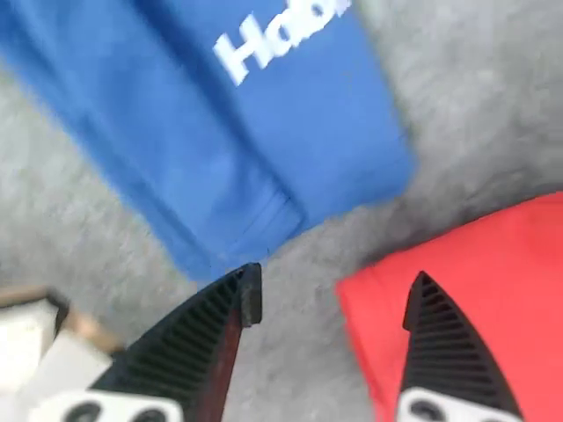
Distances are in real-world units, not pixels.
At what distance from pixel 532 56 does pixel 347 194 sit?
10.7cm

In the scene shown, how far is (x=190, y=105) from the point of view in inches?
7.36

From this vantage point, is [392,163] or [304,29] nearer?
[304,29]

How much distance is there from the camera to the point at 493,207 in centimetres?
21.4

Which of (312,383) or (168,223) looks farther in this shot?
(312,383)

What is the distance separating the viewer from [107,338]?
23.5cm

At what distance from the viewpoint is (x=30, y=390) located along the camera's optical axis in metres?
0.226

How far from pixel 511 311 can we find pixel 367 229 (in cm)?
7.7

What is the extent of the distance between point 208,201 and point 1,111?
4.09 inches

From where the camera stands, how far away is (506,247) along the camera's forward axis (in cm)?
18.9

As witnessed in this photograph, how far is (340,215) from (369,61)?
0.078m

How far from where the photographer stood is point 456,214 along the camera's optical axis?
0.215 metres

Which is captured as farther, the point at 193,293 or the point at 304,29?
the point at 193,293

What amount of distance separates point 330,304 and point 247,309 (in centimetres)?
12.4

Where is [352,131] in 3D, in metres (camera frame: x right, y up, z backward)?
(0.031, 0.039, -0.195)

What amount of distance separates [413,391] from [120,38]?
17.8 centimetres

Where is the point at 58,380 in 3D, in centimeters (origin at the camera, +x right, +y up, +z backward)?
(-13.2, -9.6, -22.6)

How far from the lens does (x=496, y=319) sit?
18.6 cm

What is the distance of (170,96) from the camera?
185 millimetres

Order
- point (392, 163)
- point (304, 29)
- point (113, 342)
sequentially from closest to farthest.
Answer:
point (304, 29) → point (392, 163) → point (113, 342)

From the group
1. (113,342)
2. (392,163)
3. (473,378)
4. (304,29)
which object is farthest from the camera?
(113,342)

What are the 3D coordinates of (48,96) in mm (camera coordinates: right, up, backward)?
(-111, 53, -183)

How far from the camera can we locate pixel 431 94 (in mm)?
190
